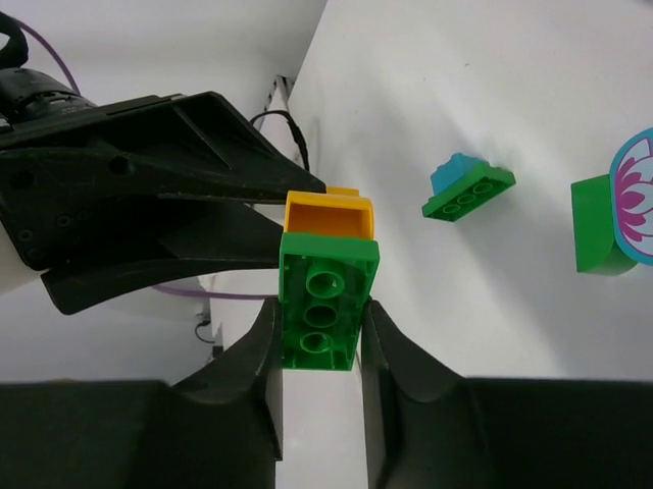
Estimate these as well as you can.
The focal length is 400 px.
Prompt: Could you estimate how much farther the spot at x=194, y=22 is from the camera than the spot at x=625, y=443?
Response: 640mm

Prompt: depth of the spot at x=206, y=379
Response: 76mm

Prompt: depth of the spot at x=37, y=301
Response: 1179mm

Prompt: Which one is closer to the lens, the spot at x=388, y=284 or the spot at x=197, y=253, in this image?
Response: The spot at x=197, y=253

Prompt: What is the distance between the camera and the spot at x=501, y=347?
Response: 274mm

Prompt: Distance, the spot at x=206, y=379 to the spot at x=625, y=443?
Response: 66mm

